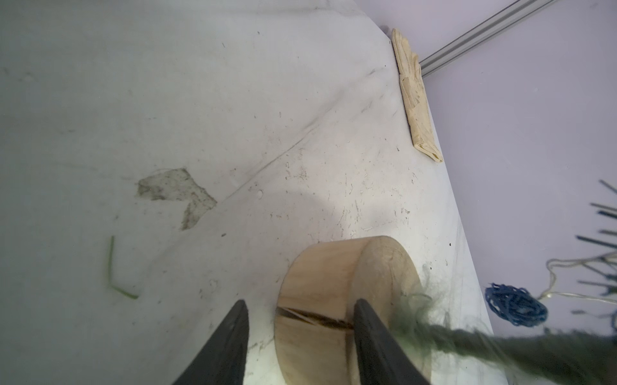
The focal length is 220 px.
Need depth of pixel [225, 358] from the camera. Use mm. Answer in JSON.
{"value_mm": 62}
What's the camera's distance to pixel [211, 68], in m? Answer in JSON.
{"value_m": 0.133}
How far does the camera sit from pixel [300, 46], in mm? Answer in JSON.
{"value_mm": 206}
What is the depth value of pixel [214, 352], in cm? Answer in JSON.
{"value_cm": 6.4}
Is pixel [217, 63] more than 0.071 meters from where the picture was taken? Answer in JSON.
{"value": true}
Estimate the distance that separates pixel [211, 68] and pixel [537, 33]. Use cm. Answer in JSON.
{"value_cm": 67.3}
